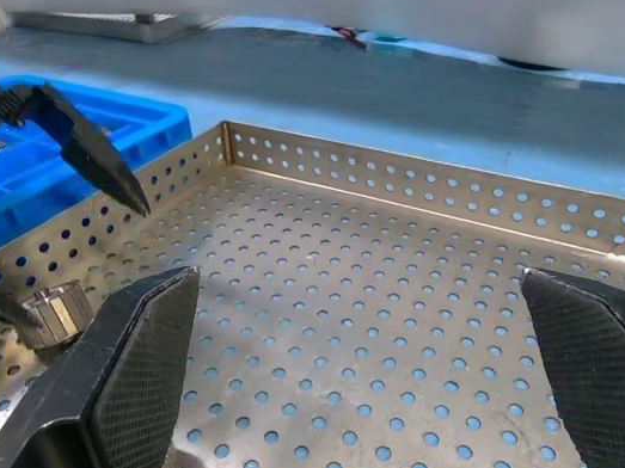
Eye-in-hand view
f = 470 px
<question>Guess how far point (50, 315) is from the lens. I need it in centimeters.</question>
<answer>22.4 centimeters</answer>
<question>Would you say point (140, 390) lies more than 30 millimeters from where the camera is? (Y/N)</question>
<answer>Y</answer>
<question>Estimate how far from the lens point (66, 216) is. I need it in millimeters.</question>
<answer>277 millimeters</answer>
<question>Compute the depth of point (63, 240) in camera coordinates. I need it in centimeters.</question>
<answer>28.0 centimeters</answer>
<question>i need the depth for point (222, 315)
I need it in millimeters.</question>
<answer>263 millimeters</answer>
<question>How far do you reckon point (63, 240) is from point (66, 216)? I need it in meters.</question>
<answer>0.015 meters</answer>
